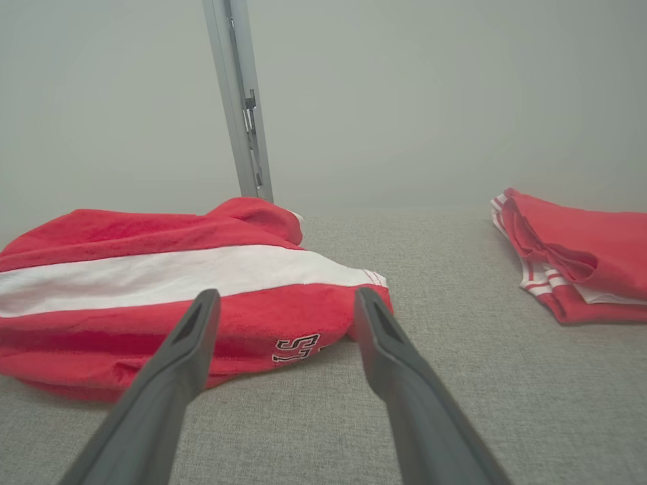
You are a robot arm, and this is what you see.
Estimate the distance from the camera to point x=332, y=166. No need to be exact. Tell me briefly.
The picture puts point x=332, y=166 at a depth of 72 cm.
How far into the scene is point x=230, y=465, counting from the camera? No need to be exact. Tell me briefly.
The camera sees point x=230, y=465 at a depth of 16 cm.
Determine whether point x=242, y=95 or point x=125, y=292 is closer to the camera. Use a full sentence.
From the camera's viewpoint, the closer of point x=242, y=95 and point x=125, y=292 is point x=125, y=292.
